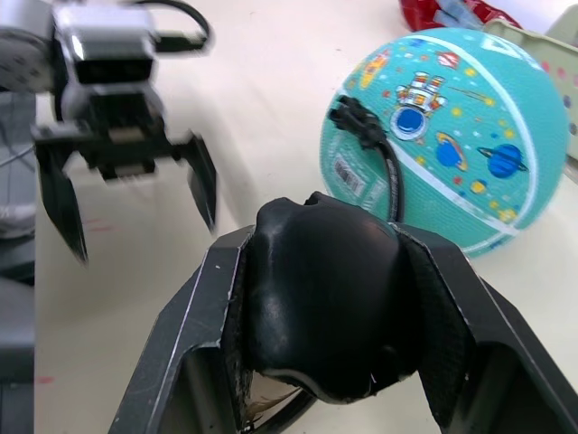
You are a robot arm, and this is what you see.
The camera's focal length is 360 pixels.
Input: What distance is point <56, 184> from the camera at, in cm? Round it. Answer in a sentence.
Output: Point <56, 184> is at a depth of 21 cm.
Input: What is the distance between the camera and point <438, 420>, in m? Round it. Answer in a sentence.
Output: The z-distance from the camera to point <438, 420> is 0.07 m.
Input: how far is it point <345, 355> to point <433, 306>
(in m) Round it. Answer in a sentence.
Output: Measured point to point, point <345, 355> and point <433, 306> are 0.02 m apart.
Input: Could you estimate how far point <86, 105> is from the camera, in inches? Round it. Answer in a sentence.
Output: The estimated depth of point <86, 105> from the camera is 9 in.
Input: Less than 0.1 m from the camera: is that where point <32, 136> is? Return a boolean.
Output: False
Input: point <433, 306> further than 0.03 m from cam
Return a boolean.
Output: True
